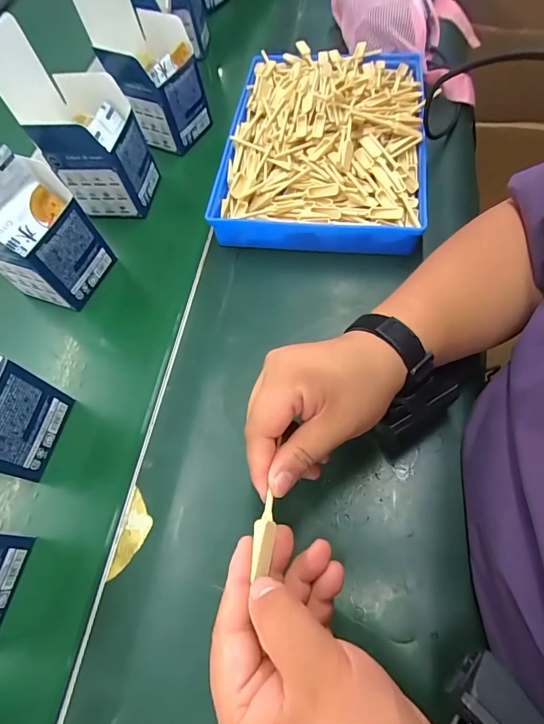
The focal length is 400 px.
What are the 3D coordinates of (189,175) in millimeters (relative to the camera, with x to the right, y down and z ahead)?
(-113, -261, 569)

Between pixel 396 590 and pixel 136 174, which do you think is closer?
pixel 396 590

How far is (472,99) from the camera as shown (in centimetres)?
51.9

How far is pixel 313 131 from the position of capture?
467mm

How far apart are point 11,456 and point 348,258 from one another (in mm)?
367

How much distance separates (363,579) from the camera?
30.4cm

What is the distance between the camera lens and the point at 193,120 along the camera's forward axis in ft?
1.79

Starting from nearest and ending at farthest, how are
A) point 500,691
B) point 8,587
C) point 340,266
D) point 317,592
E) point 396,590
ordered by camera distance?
point 500,691
point 317,592
point 396,590
point 8,587
point 340,266

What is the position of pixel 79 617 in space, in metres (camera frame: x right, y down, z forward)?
(-0.160, 0.214, 0.350)

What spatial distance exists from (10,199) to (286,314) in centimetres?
27.5

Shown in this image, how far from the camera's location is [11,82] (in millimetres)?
462

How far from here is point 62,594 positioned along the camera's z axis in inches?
13.76

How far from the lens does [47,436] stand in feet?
1.24

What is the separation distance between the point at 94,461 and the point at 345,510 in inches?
9.83

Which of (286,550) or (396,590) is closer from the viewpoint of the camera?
(286,550)

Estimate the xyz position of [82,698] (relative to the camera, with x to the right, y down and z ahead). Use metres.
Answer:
(-0.131, 0.235, 0.292)

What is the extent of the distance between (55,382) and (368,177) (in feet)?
1.29

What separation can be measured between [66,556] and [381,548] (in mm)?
267

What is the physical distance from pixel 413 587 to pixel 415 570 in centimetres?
1.2

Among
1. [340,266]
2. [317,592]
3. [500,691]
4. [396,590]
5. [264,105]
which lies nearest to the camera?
[500,691]

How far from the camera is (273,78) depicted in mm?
533

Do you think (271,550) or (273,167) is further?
(273,167)

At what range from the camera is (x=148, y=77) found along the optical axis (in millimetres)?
469
